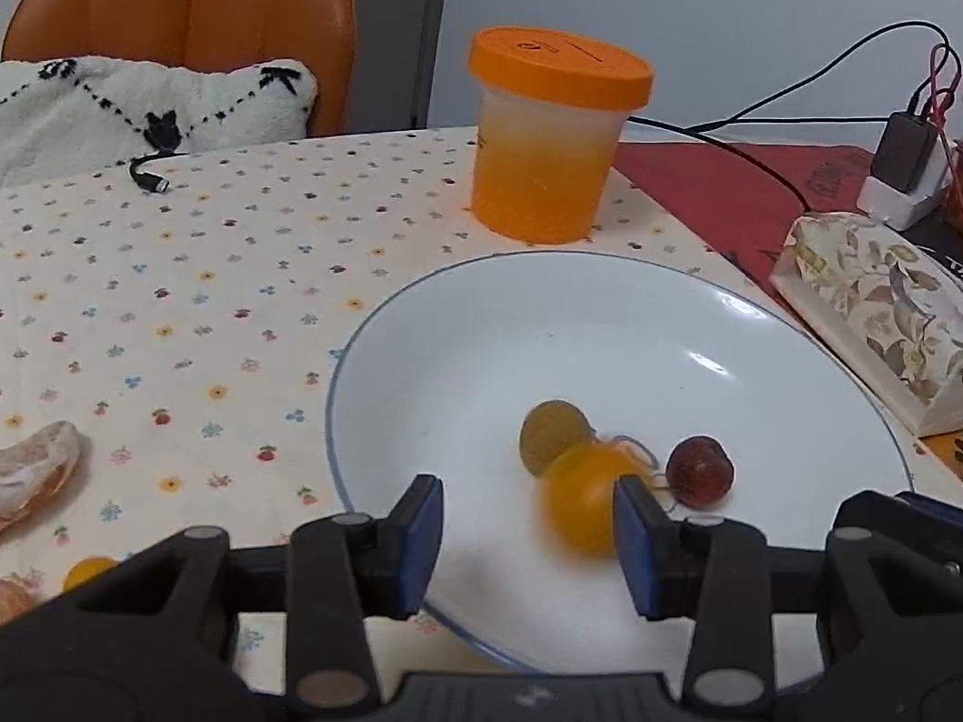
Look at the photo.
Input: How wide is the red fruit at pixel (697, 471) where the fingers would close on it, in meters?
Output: 0.023 m
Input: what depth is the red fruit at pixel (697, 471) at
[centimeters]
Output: 22.5 cm
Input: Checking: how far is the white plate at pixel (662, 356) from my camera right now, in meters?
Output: 0.287 m
